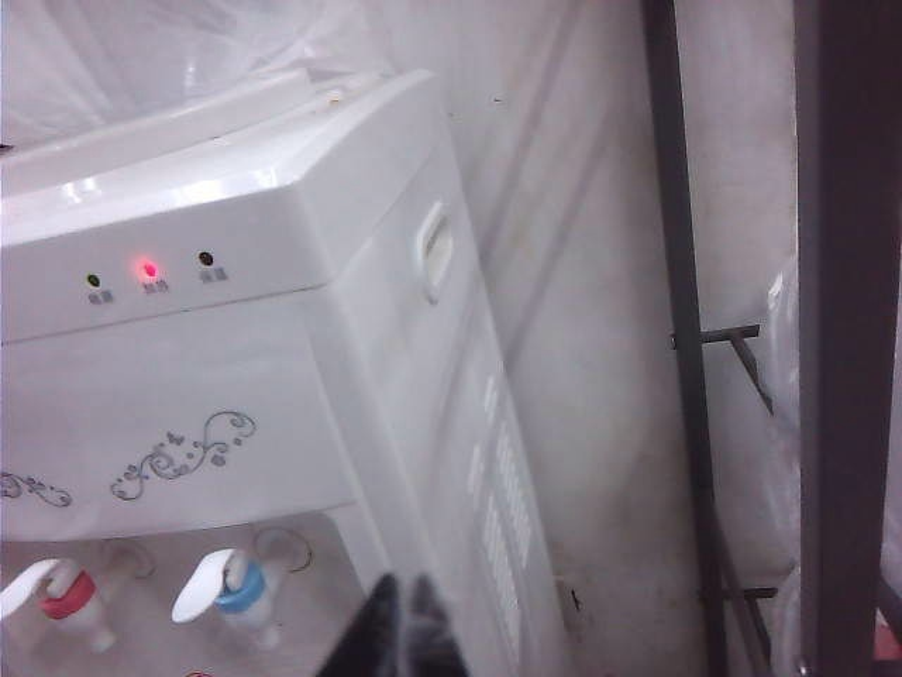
Taken left-right from the claw, the blue-collared tap at pixel (231,591) is located 3.9 in left.
Taken left-right from the claw, the dark metal rack at pixel (844,353) is located 5.5 in right.
In the wrist camera image, the vertical offset of the blue-collared tap at pixel (231,591) from the gripper's pointing line is 6.9 in down.
